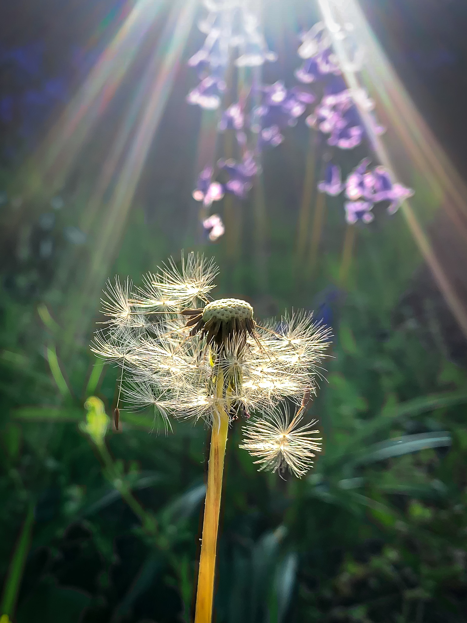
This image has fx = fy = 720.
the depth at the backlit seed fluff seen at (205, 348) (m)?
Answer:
0.11
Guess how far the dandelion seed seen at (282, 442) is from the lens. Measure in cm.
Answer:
12
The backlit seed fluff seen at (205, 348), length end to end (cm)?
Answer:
4
